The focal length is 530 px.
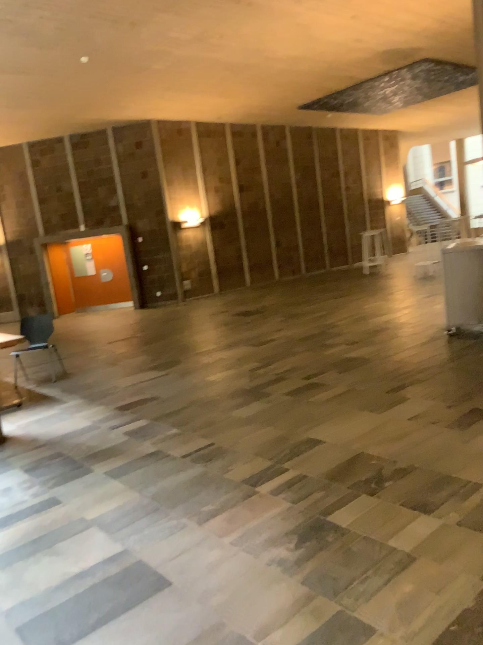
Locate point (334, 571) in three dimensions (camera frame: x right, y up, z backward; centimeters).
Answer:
(39, -106, -225)

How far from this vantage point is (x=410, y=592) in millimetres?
2078

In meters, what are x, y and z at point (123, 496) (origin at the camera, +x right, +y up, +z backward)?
(-0.72, -1.06, -3.22)

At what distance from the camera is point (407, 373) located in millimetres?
4891

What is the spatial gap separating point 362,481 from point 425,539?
0.64 m

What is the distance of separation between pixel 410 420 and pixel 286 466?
1055mm

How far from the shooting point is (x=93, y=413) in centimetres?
488

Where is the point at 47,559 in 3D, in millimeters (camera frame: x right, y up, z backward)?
(-968, -1185, -2652)

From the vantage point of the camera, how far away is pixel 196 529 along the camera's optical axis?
2.74m

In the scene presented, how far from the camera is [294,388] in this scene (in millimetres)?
4883

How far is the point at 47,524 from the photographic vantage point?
9.91 feet

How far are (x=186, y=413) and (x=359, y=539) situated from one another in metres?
2.40

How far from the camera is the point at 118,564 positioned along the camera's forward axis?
252 centimetres

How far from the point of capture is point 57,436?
14.4 ft

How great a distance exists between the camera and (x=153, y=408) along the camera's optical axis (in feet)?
15.9

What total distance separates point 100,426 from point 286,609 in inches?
111

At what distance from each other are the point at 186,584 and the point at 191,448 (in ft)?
5.07
